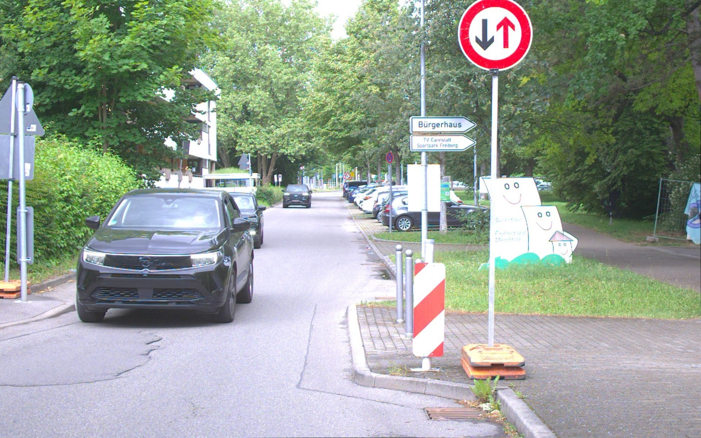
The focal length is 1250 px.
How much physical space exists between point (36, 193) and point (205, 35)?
45.3 feet

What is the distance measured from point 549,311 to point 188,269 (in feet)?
16.2

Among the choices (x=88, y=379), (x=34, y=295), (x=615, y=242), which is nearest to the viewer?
(x=88, y=379)

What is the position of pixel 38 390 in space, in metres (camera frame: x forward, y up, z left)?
(9.84, -1.37, 2.44)

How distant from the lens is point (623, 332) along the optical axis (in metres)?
14.5

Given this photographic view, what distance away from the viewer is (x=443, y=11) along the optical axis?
27140 millimetres

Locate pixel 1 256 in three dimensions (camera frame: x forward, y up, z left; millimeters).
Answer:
(19324, -650, 5358)

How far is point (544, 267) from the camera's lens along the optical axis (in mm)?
22016

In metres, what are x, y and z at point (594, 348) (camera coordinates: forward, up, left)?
(12.71, -1.35, -2.50)

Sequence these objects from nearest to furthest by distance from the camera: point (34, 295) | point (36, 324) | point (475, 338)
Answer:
1. point (475, 338)
2. point (36, 324)
3. point (34, 295)

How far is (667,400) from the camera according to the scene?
8583 millimetres

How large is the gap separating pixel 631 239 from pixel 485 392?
104 ft

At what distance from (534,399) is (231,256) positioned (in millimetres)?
6755

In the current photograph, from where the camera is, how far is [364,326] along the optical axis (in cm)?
1464

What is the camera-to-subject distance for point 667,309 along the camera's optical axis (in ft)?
57.5

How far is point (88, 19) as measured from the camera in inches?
1194

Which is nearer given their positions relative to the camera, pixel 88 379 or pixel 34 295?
pixel 88 379

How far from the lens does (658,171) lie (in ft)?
155

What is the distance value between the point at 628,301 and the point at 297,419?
35.5 ft

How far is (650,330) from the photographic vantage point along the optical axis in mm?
15084

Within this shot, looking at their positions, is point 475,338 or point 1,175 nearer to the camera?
point 475,338

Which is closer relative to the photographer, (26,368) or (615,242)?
(26,368)

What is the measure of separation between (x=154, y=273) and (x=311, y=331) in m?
2.01
